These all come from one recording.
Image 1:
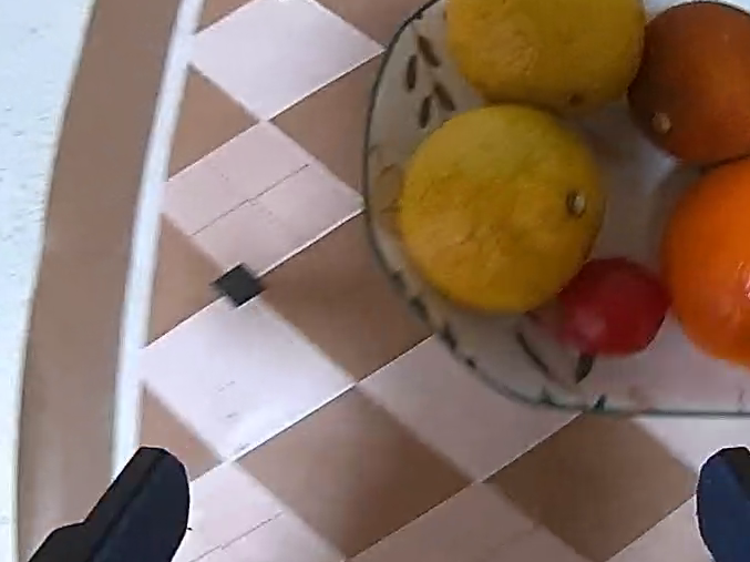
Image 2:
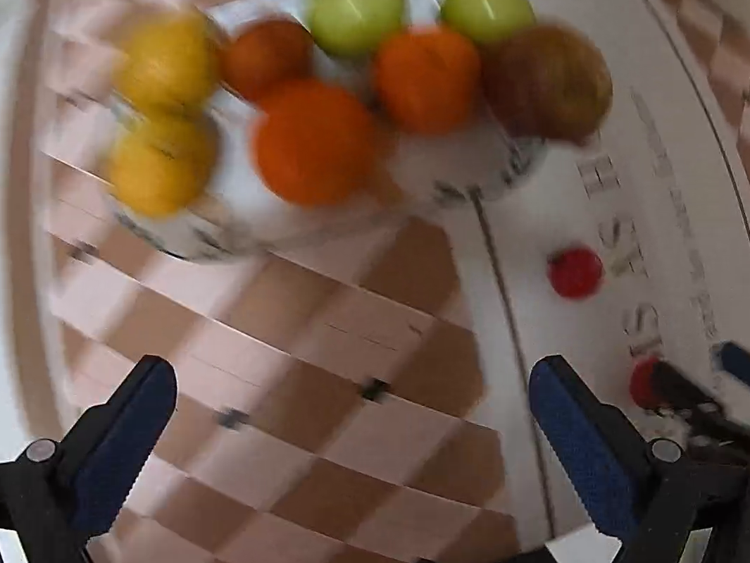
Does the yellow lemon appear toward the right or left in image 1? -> right
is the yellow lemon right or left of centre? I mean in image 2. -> left
